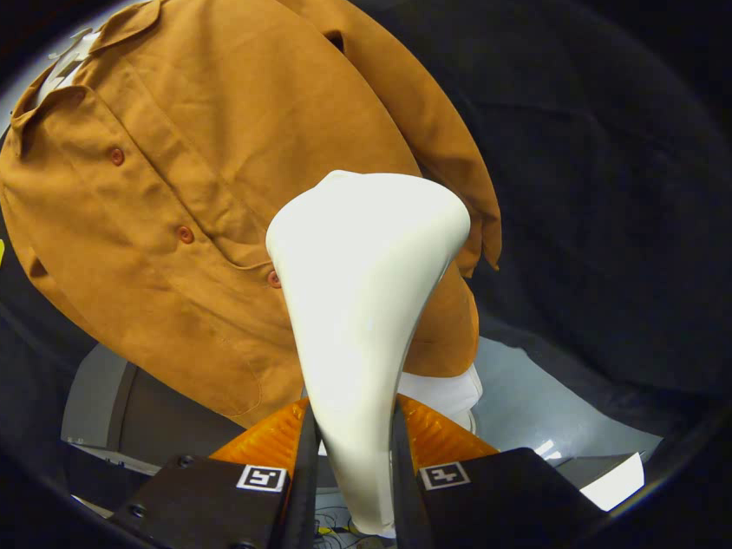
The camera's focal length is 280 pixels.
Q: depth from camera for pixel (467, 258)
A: 36.7 cm.
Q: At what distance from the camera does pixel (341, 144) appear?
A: 16.0 cm.
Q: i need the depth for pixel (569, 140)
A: 40.8 cm.
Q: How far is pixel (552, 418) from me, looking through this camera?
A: 78.2 cm.
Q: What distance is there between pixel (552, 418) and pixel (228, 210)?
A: 122.8 cm.
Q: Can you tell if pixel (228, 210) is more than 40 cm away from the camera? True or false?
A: False.
